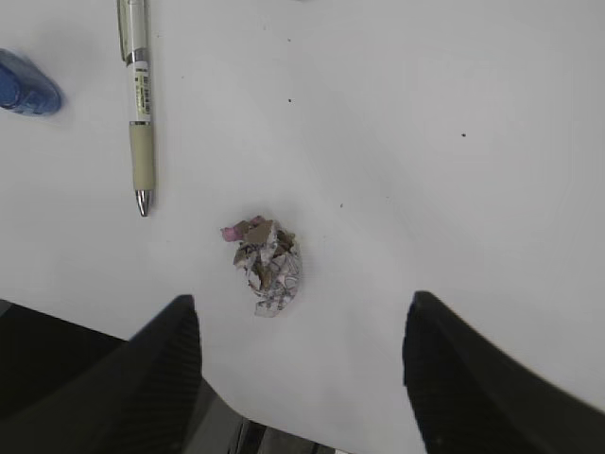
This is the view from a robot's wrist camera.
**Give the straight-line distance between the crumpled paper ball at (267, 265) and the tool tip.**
0.147 metres.

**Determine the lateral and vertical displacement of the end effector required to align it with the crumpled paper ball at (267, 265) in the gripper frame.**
Left: 0.016 metres, down: 0.066 metres.

